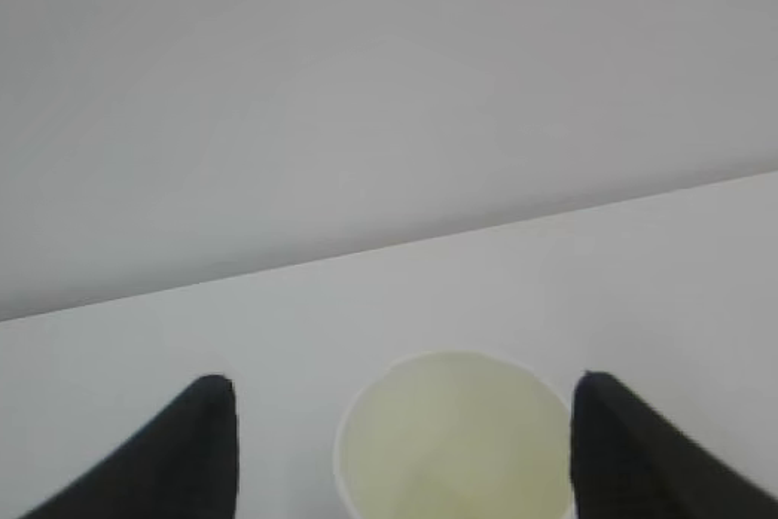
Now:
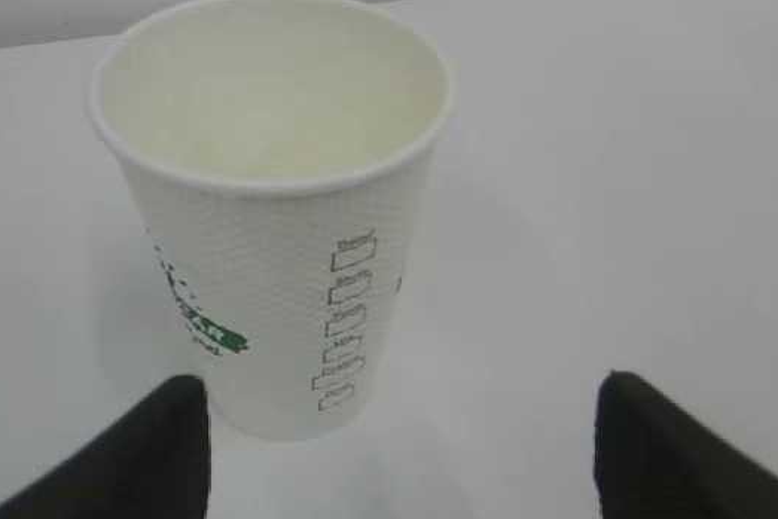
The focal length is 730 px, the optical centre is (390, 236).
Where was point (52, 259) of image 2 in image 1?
[263, 494]
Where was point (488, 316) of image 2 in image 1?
out of view
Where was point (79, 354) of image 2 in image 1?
out of view
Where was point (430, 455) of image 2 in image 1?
out of view
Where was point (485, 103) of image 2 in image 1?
[609, 339]
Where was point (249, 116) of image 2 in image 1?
[426, 428]
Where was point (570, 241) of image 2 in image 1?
hidden
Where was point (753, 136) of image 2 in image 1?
out of view
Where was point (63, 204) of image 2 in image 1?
[268, 440]
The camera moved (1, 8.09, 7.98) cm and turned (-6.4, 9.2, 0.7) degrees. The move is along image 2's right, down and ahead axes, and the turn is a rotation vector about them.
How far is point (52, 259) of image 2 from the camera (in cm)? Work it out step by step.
Same point in image 1: (263, 494)
Lens distortion: small
Without the rotation = (263, 494) rotated by (6.4, -9.2, -0.7) degrees = (147, 416)
Parallax in y = 416 − 259 = 157 px
Pixels from centre = 416 − 236 = 180 px
Depth = (focal length × move down − pixels from centre × move ahead) / parallax = (730 × 8.09 − 180 × 7.98) / 157 = (5905.7 − 1436.4) / 157 = 4469.3 / 157 = 28.5 cm
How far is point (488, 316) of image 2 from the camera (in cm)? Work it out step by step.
Same point in image 1: out of view, so can't triangulate
Estimated depth ≈ 28.0 cm
